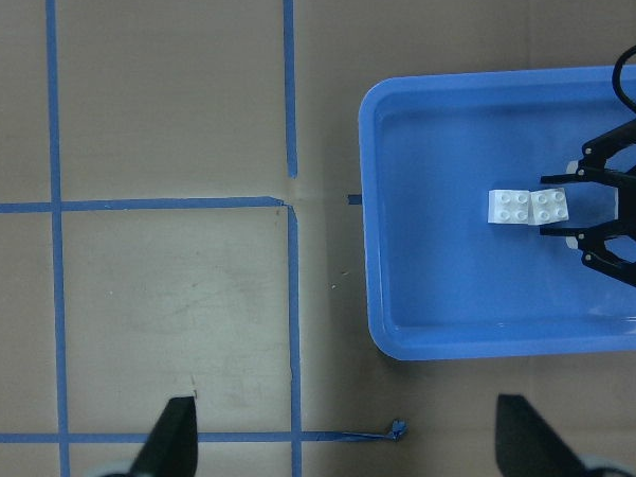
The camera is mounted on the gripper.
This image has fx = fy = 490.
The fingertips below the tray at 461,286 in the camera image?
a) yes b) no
a
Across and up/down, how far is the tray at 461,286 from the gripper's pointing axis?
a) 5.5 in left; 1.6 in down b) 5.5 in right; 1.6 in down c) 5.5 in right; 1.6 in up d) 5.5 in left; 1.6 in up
b
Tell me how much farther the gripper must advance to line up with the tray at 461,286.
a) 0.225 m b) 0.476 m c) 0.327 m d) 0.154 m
c
